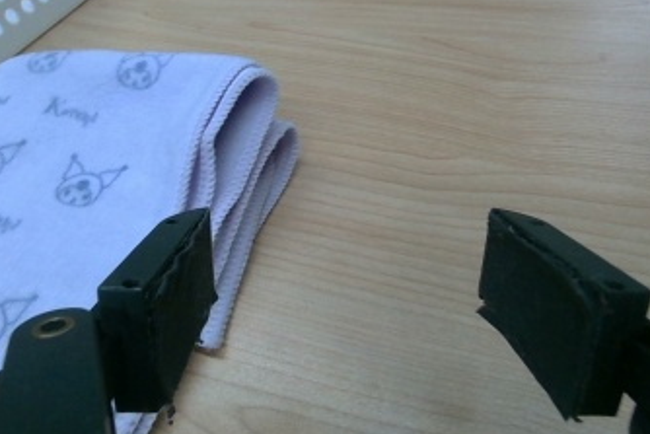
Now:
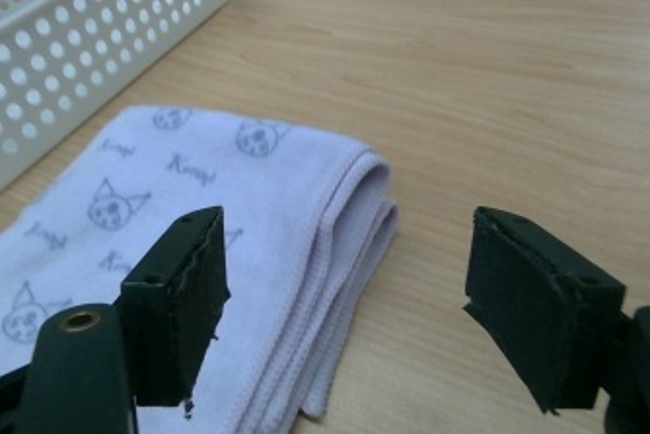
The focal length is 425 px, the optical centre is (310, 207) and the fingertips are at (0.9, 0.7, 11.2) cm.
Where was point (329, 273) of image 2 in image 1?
[217, 196]
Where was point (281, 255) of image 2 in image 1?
[164, 183]
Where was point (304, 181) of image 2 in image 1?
[187, 105]
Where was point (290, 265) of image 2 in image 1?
[172, 191]
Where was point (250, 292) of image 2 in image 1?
[133, 225]
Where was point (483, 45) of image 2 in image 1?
out of view
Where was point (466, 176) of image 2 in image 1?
[373, 101]
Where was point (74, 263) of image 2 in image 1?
out of view
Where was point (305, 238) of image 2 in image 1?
[185, 159]
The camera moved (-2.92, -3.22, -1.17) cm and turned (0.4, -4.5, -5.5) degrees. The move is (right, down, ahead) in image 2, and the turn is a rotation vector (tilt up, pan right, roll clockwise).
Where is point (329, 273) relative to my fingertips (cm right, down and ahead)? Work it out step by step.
Match in image 1: (217, 196)
Lens distortion: small
With the camera's turn undone = (217, 196) rotated by (-0.4, 4.5, 5.5) degrees = (253, 192)
Disparity in y = 192 - 273 = -81 px
Pixels from centre = 192 - 207 = -15 px
Depth = (focal length · move down - pixels from centre · move ahead) / disparity = (425 · (-3.22) - (-15) · (-1.17)) / (-81) = (-1368.5 - 17.55) / (-81) = -1386.05 / (-81) = 17.1 cm
Right of the camera = (x - centre x) · depth / focal length = (329 - 310) · 17.1 / 425 = 0.8 cm
Down from the camera = (y - centre y) · depth / focal length = (273 - 207) · 17.1 / 425 = 2.7 cm
From the fingertips = (right, down, depth) - fingertips = (0.8, 2.7, 17.1) - (0.9, 0.7, 11.2) = (-0.1, 2.0, 5.9) cm
Would the fingertips close on that exact spot? no
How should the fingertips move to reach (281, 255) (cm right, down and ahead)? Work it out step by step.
Match in image 1: (164, 183)
Lens distortion: small
With the camera's turn undone = (164, 183) rotated by (-0.4, 4.5, 5.5) degrees = (203, 175)
Disparity in y = 175 - 255 = -80 px
Pixels from centre = 175 - 207 = -32 px
Depth = (focal length · move down - pixels from centre · move ahead) / disparity = (425 · (-3.22) - (-32) · (-1.17)) / (-80) = (-1368.5 - 37.44) / (-80) = -1405.94 / (-80) = 17.6 cm
Right of the camera = (x - centre x) · depth / focal length = (281 - 310) · 17.6 / 425 = -1.2 cm
Down from the camera = (y - centre y) · depth / focal length = (255 - 207) · 17.6 / 425 = 2.0 cm
From the fingertips = (right, down, depth) - fingertips = (-1.2, 2.0, 17.6) - (0.9, 0.7, 11.2) = (-2.1, 1.3, 6.4) cm
Would the fingertips close on that exact spot? no
